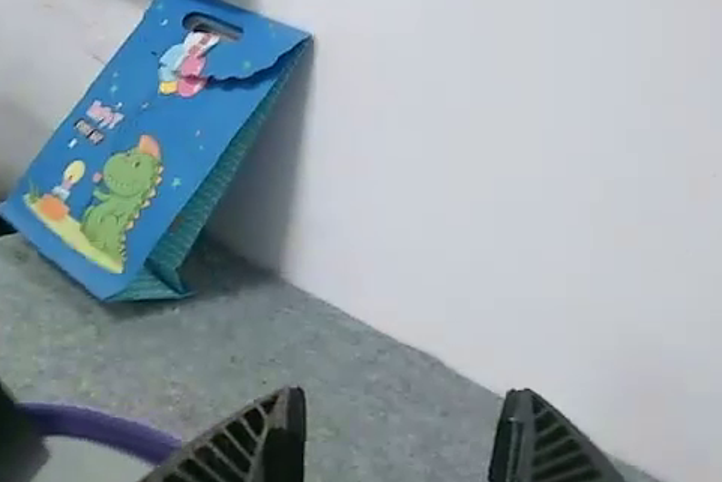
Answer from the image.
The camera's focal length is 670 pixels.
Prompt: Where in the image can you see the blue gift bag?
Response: (156,138)

